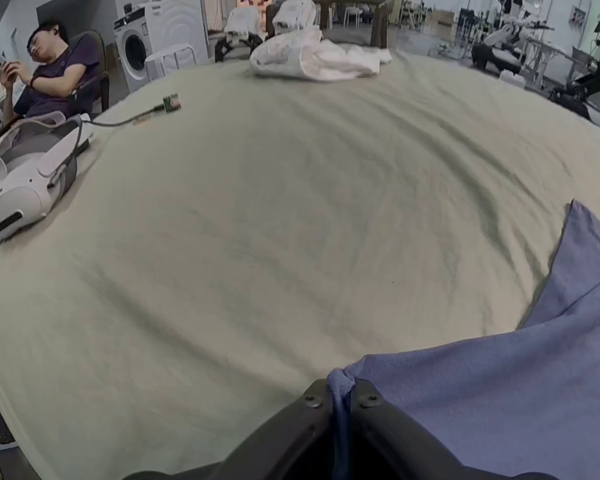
Query: What distance is there between the surface at (x=423, y=258) and the surface at (x=207, y=85) (centimetres)? Format: JSON
Result: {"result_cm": 58.0}
Query: What distance is there between the surface at (x=161, y=223) and the surface at (x=225, y=445) (centimetres)? Format: JSON
Result: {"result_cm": 19.7}
Query: What distance is there between the surface at (x=544, y=105) and the surface at (x=519, y=390) (centimetres)? Format: JSON
Result: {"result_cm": 85.2}
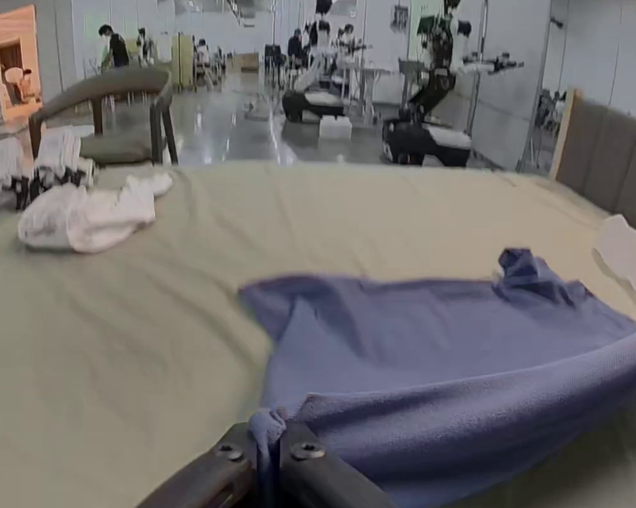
Query: What distance is there between the surface at (x=576, y=240) and the surface at (x=433, y=125) (centimetres)? Format: JSON
Result: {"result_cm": 230.7}
Query: What distance is there between the surface at (x=369, y=303) and the surface at (x=238, y=167) (centimetres)? Format: JSON
Result: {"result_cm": 65.7}
Query: What distance is there between the surface at (x=97, y=355) and the surface at (x=374, y=378) (centimetres)? Format: JSON
Result: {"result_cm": 31.6}
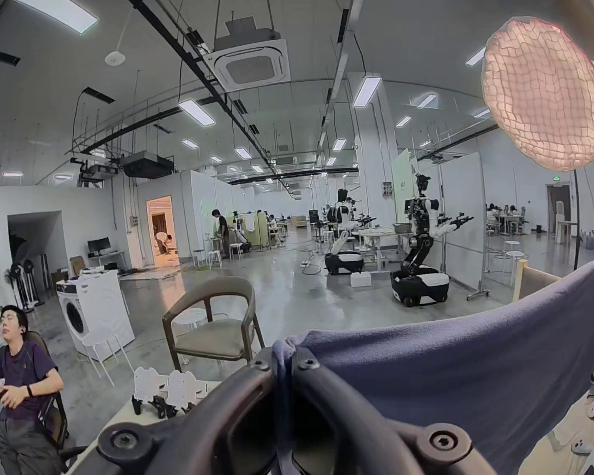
Query: What distance is there between the surface at (x=444, y=120) and the surface at (x=405, y=268) (centimetres)? Format: JSON
Result: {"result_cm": 699.8}
Query: What distance is there between the surface at (x=365, y=83) and the surface at (x=253, y=199) (centimetres)? Format: JSON
Result: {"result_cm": 533.7}
Query: What distance is there between the surface at (x=145, y=272) and the surface at (x=223, y=202) (centimetres)? Format: JSON
Result: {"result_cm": 347.9}
